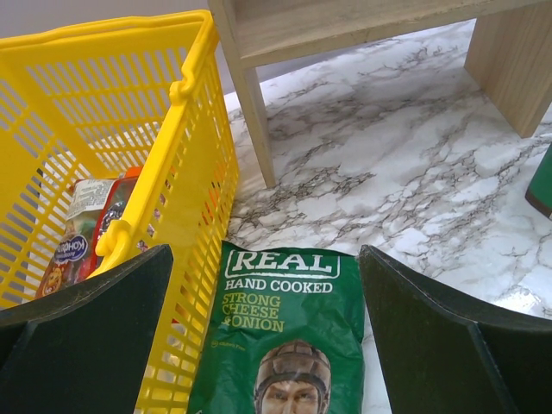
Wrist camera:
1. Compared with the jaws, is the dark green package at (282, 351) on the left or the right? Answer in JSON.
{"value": "right"}
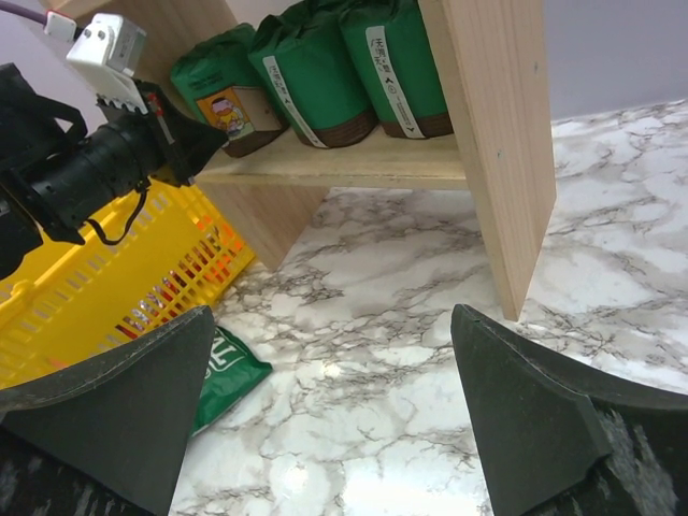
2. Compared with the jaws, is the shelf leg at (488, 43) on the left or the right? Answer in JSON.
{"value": "right"}
